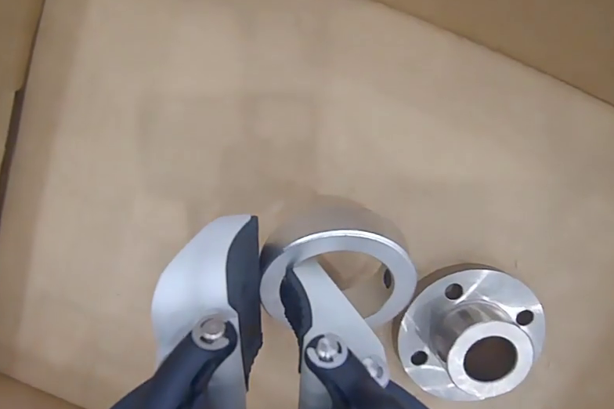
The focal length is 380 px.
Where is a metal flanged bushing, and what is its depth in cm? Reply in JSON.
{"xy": [474, 331], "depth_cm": 12.6}
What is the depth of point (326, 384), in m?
0.085
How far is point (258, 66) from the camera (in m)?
0.135
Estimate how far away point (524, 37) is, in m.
0.116
